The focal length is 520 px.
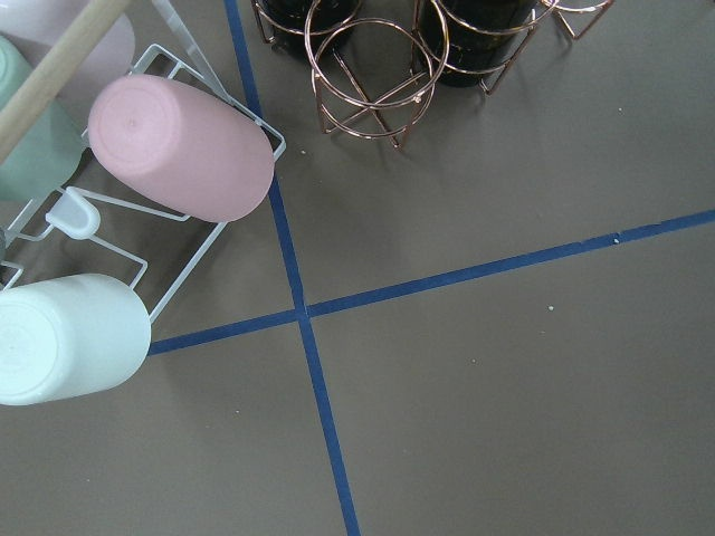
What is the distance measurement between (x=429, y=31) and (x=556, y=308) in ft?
0.78

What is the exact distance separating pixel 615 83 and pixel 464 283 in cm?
21.3

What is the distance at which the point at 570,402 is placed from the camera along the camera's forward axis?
425 mm

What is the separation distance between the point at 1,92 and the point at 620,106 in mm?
441

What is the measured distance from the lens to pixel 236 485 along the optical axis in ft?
1.36

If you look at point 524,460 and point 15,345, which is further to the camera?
point 524,460

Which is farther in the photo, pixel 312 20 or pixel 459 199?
pixel 459 199

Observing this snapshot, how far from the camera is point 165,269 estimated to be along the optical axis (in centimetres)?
42.0

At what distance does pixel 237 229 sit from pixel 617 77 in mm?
343

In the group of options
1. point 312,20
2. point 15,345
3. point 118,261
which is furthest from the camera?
point 118,261

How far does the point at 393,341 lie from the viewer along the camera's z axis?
42.4 cm

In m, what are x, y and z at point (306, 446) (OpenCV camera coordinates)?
(-0.041, 0.141, 0.418)

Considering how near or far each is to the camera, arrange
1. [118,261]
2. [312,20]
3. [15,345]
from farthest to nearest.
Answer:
[118,261]
[312,20]
[15,345]

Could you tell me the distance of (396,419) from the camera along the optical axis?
1.382 feet

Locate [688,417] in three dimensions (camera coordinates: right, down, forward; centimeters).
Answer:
(27.3, 12.1, 42.7)

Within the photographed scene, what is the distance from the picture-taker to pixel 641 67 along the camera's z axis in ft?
1.44

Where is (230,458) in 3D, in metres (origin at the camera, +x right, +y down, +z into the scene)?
(-0.102, 0.150, 0.416)

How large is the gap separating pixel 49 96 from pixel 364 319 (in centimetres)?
26.3

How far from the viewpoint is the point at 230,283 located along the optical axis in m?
0.42

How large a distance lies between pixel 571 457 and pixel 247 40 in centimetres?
43.4

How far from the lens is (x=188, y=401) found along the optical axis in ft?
1.37

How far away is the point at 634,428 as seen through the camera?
0.43 m

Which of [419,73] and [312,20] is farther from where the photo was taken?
[419,73]
